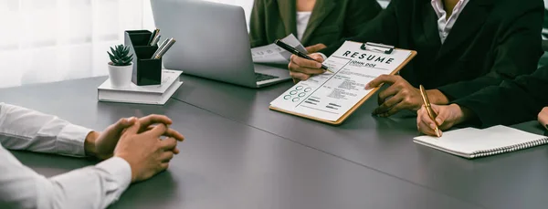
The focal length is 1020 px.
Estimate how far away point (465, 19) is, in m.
2.535
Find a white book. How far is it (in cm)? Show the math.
Pixel: (142, 90)
Endpoints: (97, 97), (182, 83)
Size in the image = √((182 - 97)² + (97 - 83)²) = 86 px
Physical size ≈ 20.1 cm
Distance from the camera = focal length × physical size / size in the image = 1020 × 20.1 / 86 = 238.4 cm
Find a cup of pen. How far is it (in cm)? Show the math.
Pixel: (146, 55)
Endpoints: (144, 30), (149, 84)
Size in the image = √((149 - 144)² + (84 - 30)²) = 54 px
Physical size ≈ 12.9 cm
Distance from the camera = focal length × physical size / size in the image = 1020 × 12.9 / 54 = 243.7 cm
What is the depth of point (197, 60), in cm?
261.6
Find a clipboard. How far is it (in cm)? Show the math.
Pixel: (369, 95)
Endpoints: (309, 119), (407, 49)
Size in the image = √((407 - 309)² + (119 - 49)²) = 120 px
Physical size ≈ 29.2 cm
Distance from the camera = focal length × physical size / size in the image = 1020 × 29.2 / 120 = 248.2 cm
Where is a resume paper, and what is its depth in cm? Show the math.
Pixel: (340, 83)
Endpoints: (274, 107), (407, 50)
Size in the image = √((407 - 274)² + (107 - 50)²) = 145 px
Physical size ≈ 34.1 cm
Distance from the camera = focal length × physical size / size in the image = 1020 × 34.1 / 145 = 239.9 cm
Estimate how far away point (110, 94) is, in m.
2.379
